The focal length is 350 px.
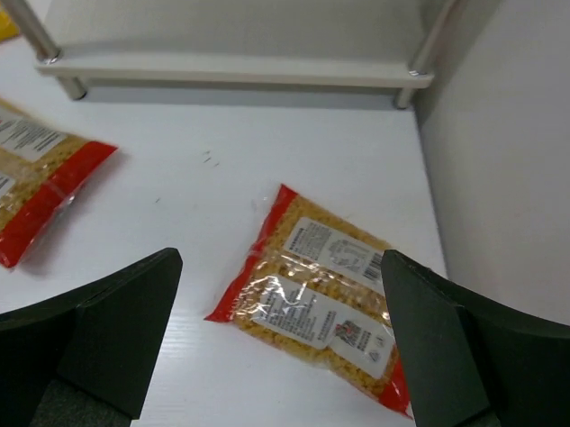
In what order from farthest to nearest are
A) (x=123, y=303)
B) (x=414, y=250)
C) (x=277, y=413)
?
(x=414, y=250) → (x=277, y=413) → (x=123, y=303)

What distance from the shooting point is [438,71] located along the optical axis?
19.06 inches

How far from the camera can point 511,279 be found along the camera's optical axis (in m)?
0.352

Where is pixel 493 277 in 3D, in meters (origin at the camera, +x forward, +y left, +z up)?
(0.379, -0.228, -0.070)

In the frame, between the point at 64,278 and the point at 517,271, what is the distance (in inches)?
18.88

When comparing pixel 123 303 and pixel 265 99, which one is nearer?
pixel 123 303

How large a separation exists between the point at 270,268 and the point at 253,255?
0.026 metres

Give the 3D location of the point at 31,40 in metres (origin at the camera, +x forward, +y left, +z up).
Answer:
(0.401, 0.287, 0.196)

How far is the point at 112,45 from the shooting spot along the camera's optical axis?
442 mm

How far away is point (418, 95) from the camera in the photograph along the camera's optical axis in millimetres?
544

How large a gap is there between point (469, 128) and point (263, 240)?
281 millimetres

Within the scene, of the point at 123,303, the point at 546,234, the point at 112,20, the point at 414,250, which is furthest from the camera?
the point at 112,20

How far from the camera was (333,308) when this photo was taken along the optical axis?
0.342 metres

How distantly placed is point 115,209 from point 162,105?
16.0 cm

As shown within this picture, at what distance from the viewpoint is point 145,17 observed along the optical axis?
18.23 inches

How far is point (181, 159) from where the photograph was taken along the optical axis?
1.505ft

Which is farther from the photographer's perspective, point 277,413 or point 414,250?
point 414,250

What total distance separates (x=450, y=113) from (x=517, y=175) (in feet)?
0.497

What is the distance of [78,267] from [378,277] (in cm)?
33.0

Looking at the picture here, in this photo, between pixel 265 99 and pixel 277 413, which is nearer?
pixel 277 413

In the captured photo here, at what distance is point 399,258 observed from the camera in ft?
0.418

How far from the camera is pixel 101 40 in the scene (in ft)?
1.455

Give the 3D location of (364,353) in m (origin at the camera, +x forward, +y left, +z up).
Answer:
(0.332, -0.075, -0.132)
